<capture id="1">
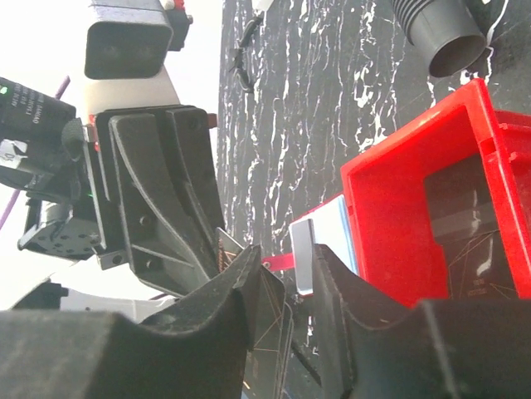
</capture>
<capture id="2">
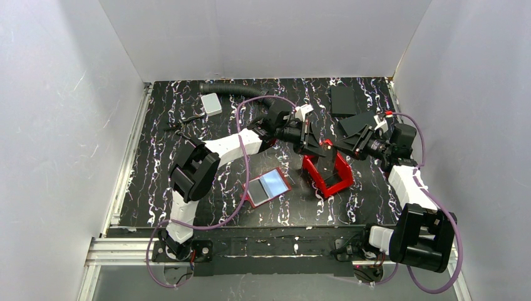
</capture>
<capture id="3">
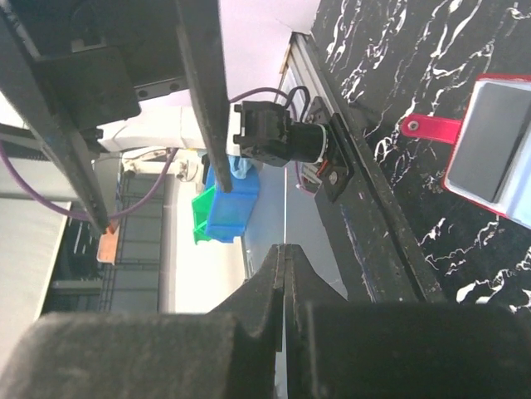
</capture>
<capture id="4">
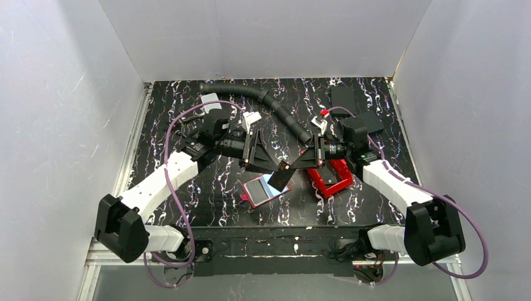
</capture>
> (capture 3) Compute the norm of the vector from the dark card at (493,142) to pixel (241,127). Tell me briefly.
About 32.6 centimetres, straight-line.
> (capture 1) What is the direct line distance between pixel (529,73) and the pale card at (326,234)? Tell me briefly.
Roughly 25.5 centimetres in a straight line.
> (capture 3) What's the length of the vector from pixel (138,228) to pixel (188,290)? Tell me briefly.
About 65.3 centimetres apart.
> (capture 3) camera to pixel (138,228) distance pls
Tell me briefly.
About 266.5 centimetres from the camera.
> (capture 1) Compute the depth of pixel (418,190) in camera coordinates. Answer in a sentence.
The camera is 27.2 centimetres from pixel (418,190).
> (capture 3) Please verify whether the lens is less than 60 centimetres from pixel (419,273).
yes
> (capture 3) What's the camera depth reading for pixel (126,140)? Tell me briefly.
Maybe 50.1 centimetres.
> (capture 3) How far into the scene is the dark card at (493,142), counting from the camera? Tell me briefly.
About 27.1 centimetres.
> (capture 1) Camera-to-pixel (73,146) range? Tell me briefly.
Estimated at 25.0 centimetres.
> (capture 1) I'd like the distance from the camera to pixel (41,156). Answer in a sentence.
Pixel (41,156) sits about 25.1 centimetres away.
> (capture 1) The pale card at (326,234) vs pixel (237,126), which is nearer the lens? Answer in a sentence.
The pale card at (326,234) is nearer.
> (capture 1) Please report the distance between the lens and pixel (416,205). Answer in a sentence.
The camera is 26.9 centimetres from pixel (416,205).
